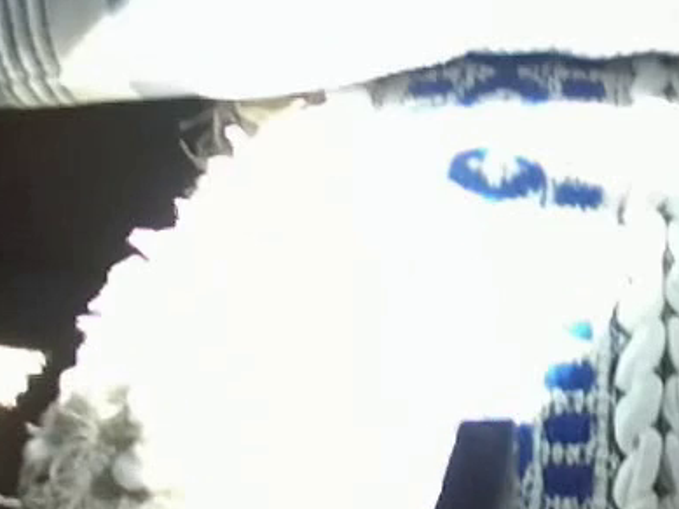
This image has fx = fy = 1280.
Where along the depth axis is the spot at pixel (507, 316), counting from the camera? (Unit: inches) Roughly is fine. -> I'd estimate 19 in.
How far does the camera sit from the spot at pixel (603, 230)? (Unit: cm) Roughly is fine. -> Close to 50 cm.
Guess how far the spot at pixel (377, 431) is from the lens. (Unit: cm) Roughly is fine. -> 47 cm from the camera.
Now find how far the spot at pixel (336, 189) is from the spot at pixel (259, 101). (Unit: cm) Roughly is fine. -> Around 7 cm, point to point.
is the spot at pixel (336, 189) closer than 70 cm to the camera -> Yes.
